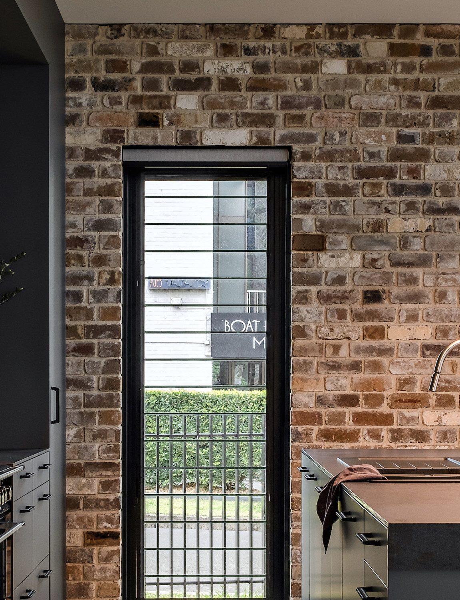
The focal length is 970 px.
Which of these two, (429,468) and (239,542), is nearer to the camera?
(429,468)

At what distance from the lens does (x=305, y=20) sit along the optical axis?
15.3 ft

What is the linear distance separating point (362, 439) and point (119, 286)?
136cm

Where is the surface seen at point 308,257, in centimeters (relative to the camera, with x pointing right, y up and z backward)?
(37, 20, -463)

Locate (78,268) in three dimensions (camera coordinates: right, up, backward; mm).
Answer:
(-720, 146, -4627)

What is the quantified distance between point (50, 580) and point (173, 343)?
1295 mm

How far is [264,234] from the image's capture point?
15.8 feet

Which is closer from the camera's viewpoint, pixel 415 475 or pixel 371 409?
pixel 415 475

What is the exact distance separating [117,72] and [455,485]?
2881 mm

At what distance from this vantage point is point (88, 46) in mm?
4702

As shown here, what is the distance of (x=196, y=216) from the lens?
483 centimetres

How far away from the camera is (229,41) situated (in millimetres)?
4699

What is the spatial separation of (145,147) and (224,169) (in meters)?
0.41

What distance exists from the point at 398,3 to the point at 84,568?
9.78 feet

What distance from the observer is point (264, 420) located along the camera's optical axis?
187 inches

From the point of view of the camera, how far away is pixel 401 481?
2.70 metres

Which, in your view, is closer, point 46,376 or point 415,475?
point 415,475

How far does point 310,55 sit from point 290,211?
740 mm

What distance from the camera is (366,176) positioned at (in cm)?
467

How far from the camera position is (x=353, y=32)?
471 cm

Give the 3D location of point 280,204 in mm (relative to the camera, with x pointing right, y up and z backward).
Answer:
(246, 466, -4816)
